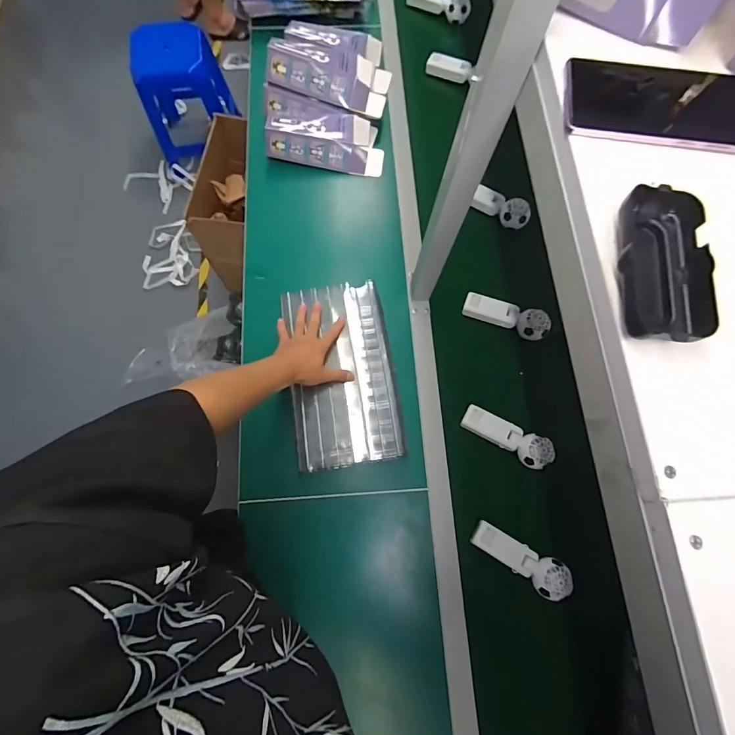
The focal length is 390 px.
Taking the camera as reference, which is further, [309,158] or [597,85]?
[309,158]

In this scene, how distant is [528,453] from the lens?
69.8cm

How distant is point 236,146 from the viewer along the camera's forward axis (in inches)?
46.39

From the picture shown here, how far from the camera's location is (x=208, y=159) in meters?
1.111

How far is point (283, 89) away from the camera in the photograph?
85.4 centimetres

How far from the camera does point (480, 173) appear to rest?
472 millimetres

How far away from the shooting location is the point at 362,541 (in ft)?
2.342

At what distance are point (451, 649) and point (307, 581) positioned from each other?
265 mm

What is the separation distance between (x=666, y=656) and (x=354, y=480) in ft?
1.736

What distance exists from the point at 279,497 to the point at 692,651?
1.971 ft

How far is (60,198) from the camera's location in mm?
1806

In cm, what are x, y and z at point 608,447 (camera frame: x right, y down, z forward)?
(17.5, 5.8, 28.1)

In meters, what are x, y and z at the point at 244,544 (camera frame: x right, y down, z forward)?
(-0.216, 0.313, 0.684)

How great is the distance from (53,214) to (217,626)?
2.243m

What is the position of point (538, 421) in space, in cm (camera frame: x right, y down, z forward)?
(31.9, 10.1, 72.0)

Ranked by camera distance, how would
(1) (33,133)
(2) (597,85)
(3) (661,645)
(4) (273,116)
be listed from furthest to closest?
(1) (33,133), (4) (273,116), (2) (597,85), (3) (661,645)

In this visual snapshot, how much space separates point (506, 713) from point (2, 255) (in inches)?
90.04

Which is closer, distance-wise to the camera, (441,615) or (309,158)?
(441,615)

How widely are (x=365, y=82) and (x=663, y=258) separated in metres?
0.855

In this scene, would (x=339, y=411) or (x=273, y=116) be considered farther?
(x=273, y=116)

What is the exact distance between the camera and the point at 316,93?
33.99 inches

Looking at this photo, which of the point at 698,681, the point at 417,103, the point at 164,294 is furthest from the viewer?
the point at 164,294

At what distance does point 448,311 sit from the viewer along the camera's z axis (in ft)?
2.654
